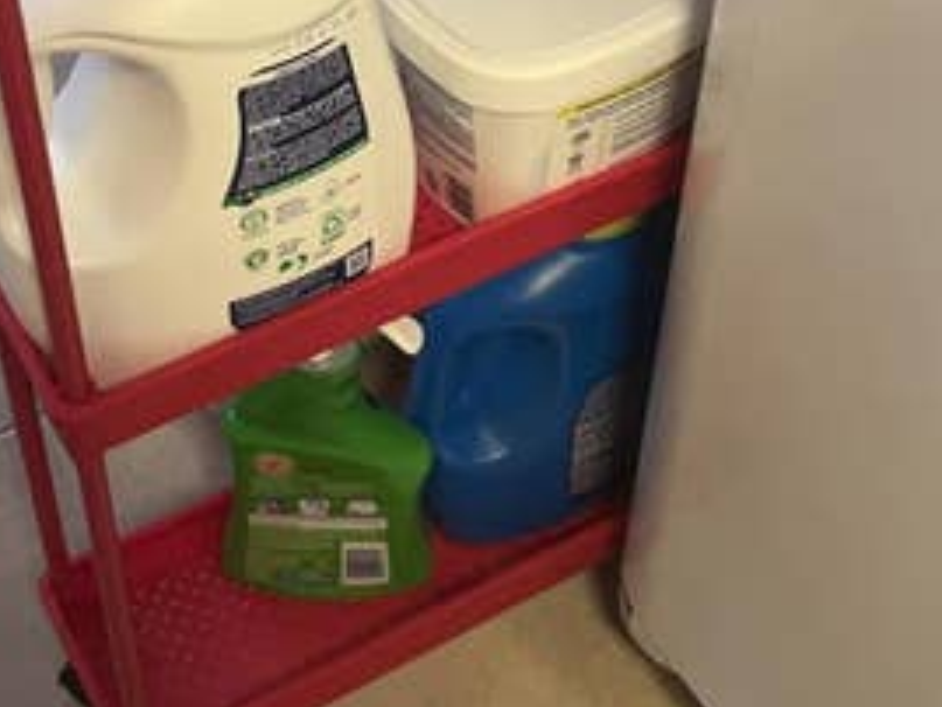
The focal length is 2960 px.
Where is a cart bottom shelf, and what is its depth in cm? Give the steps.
Location: (267, 638)
Edge pixels: (78, 673), (611, 554)
Span in the image = √((611 - 78)² + (673 - 554)²) = 546 px
Real span ≈ 30.5 cm
Depth = focal length · real span / span in the image = 2960 · 30.5 / 546 = 165.3 cm
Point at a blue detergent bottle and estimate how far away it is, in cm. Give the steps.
Location: (541, 383)
Edge pixels: (449, 533), (656, 215)
Span in the image = √((656 - 449)² + (533 - 215)²) = 379 px
Real span ≈ 20.9 cm
Depth = focal length · real span / span in the image = 2960 · 20.9 / 379 = 163.2 cm
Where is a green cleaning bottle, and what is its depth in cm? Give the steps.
Location: (323, 488)
Edge pixels: (306, 362), (348, 596)
Span in the image = √((348 - 306)² + (596 - 362)²) = 238 px
Real span ≈ 13.1 cm
Depth = focal length · real span / span in the image = 2960 · 13.1 / 238 = 162.9 cm
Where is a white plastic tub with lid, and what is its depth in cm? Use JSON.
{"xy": [555, 12], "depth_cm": 150.3}
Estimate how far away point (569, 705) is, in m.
1.697
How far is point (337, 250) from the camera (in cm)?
137.8
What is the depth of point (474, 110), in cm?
141.9
